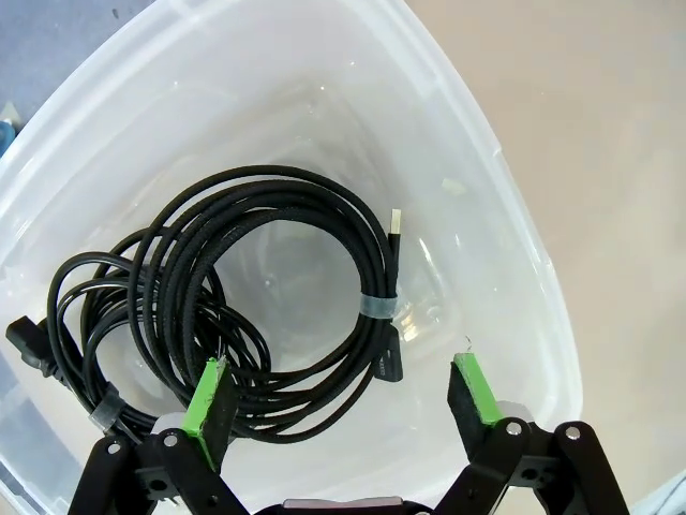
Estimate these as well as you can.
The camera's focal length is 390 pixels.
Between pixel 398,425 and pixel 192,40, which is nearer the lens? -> Pixel 192,40.
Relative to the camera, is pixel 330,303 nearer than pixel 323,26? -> No.
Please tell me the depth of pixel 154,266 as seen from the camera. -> 15.5 cm.
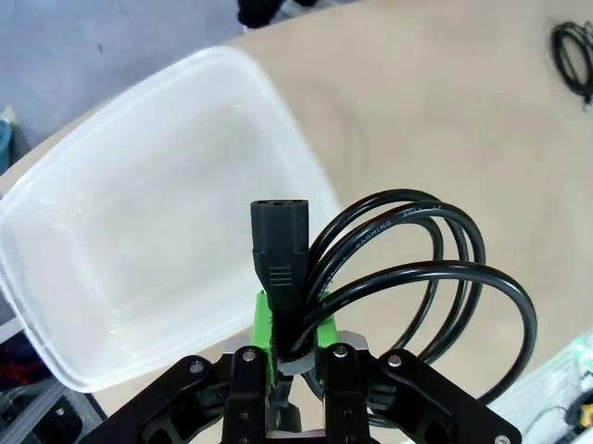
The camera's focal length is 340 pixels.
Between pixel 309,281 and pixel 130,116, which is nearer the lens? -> Pixel 309,281.
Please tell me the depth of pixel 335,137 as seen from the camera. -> 36.0 cm.
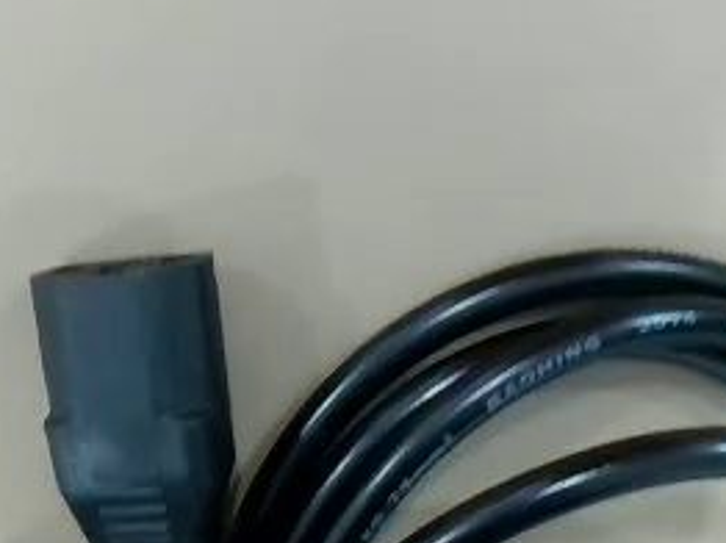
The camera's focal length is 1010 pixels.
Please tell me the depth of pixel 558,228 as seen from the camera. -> 14.0 cm.
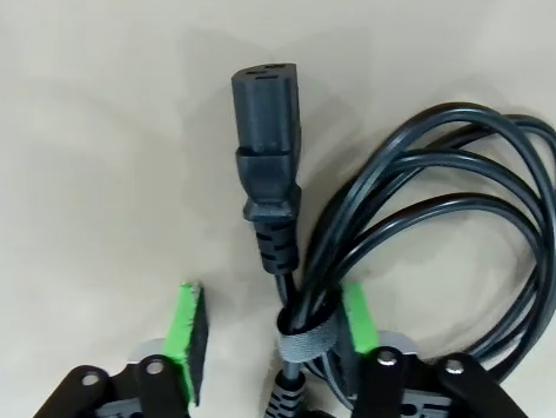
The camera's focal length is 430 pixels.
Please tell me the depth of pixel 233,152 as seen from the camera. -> 13.0 cm.
